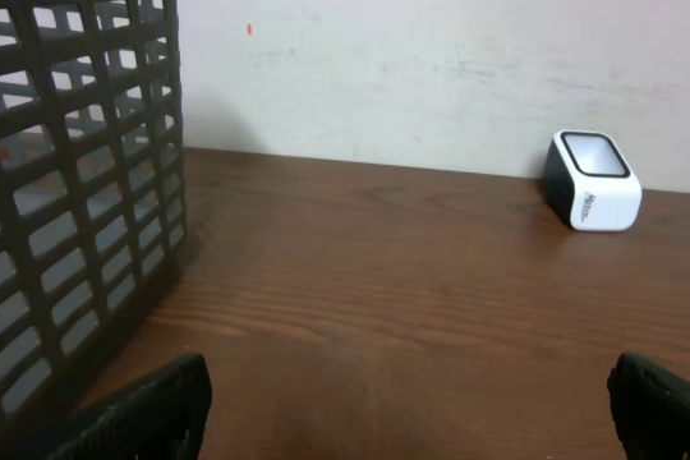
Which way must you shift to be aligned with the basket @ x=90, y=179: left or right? left
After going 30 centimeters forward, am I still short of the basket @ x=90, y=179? no
